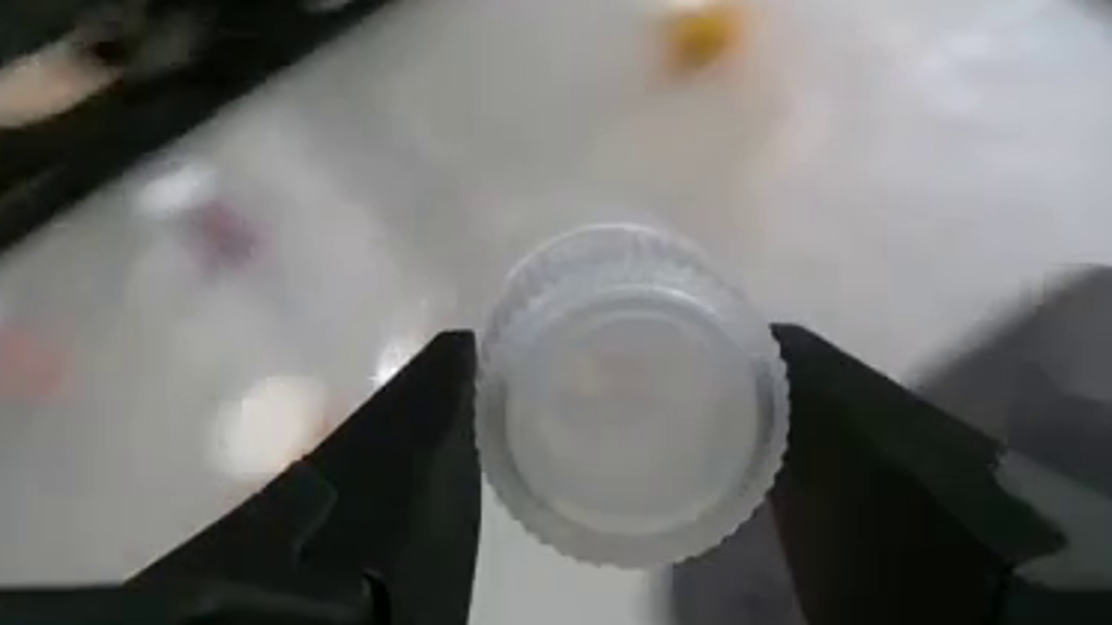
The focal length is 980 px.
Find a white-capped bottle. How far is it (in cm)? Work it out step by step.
Pixel: (620, 396)
Edge pixels: (476, 396), (787, 396)
Size in pixels = 787 − 476 = 311 px
Physical size ≈ 2.9 cm
Distance = focal length × physical size / size in pixels = 980 × 2.9 / 311 = 9.1 cm
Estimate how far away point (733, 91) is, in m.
0.489
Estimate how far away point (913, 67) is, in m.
0.463
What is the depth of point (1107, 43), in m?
0.437
